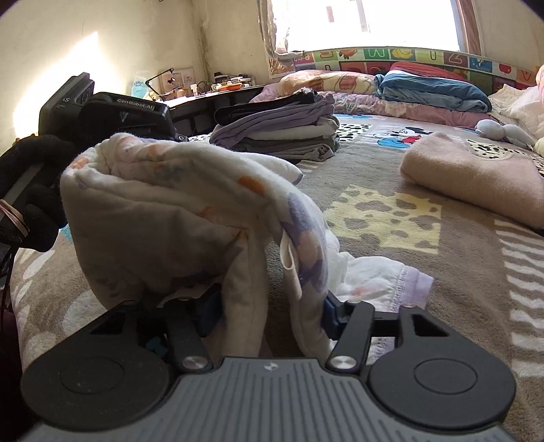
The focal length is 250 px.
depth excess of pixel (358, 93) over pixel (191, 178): 1009 mm.
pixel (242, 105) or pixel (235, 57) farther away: Pixel (235, 57).
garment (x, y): (163, 204)
